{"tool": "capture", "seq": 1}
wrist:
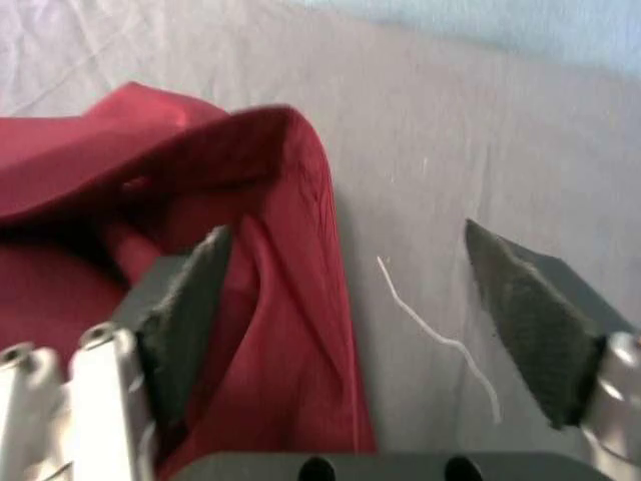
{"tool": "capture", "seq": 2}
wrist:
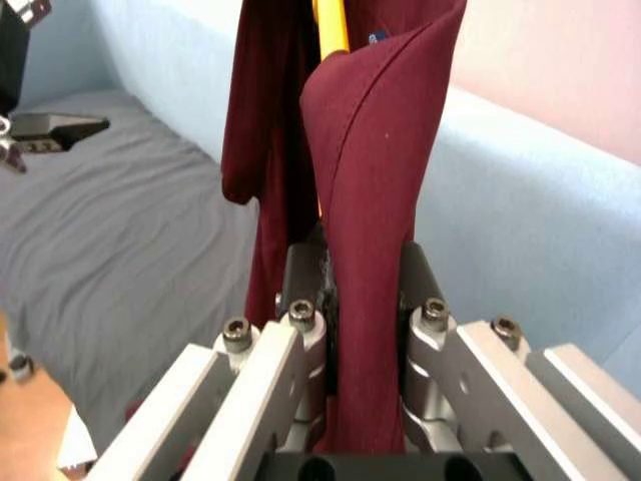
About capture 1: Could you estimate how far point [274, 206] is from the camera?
It's roughly 20.2 centimeters from the lens.

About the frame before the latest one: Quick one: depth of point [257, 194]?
20.5 centimeters or so.

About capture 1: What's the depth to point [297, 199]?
The camera is 19.7 centimeters from point [297, 199].

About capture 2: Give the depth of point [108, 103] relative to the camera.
Depth: 119.7 centimeters.

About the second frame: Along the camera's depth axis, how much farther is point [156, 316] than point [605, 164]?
Around 18.2 centimeters deeper.

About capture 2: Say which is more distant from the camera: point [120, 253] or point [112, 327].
Point [120, 253], it's more distant.

